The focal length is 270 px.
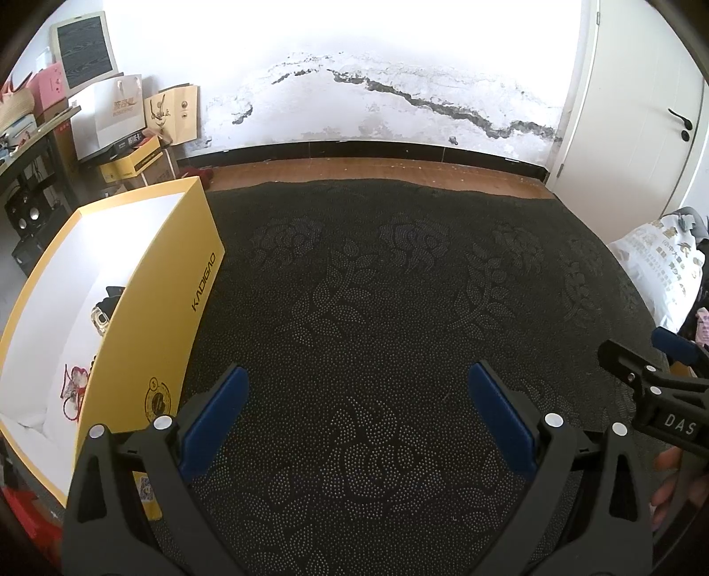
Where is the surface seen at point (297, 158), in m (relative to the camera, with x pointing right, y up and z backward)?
(-0.346, 0.763, -1.469)

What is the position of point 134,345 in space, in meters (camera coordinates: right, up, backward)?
(-0.154, -0.041, -0.140)

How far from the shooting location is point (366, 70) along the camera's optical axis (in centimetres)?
109.0

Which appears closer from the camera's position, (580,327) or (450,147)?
(580,327)

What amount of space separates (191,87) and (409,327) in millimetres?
1630

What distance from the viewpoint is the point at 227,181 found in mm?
1322

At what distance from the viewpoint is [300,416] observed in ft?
0.650

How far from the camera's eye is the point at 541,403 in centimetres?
19.9

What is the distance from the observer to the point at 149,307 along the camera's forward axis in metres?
0.161

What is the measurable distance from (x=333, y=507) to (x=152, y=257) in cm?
23.1

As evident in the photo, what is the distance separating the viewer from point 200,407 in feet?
0.245

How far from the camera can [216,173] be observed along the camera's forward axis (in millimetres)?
1399

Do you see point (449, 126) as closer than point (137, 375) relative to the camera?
No

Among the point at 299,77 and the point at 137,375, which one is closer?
the point at 137,375

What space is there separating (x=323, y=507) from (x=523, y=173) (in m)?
2.038

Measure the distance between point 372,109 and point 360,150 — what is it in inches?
10.48

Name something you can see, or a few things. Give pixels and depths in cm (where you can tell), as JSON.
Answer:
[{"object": "dark floral-patterned carpet", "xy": [377, 310], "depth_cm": 26.7}, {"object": "white door", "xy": [643, 111]}]

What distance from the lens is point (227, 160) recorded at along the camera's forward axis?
142.2 centimetres
